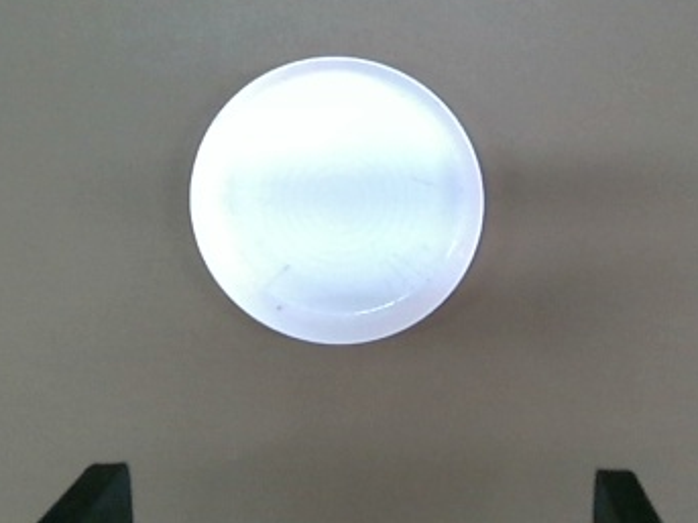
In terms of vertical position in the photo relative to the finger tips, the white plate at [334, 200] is further up.
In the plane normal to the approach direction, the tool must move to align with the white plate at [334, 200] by 4.3 centimeters to the left and 2.1 centimeters up.
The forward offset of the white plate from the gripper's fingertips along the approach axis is 35.3 centimeters.
